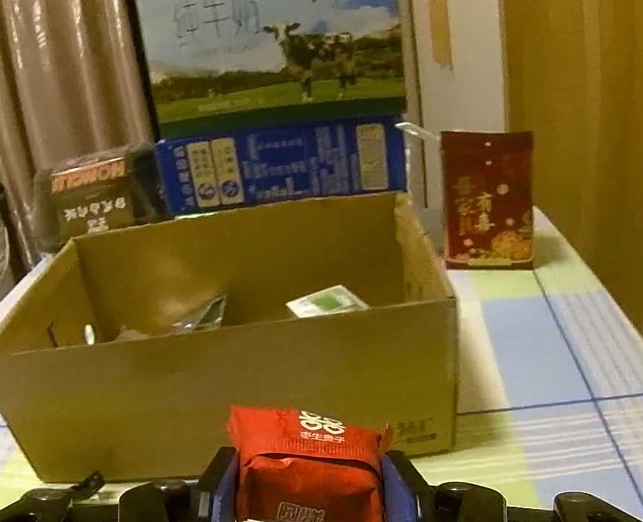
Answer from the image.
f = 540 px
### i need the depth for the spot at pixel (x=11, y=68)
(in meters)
1.598 meters.

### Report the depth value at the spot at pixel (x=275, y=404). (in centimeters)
37.2 centimeters.

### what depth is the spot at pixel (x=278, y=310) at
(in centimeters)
59.4 centimeters.

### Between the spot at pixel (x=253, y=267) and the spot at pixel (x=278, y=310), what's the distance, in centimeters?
5.7 centimeters.

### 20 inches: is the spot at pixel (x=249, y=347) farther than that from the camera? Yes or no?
No.

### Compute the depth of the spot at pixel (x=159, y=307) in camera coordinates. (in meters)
0.586 meters.

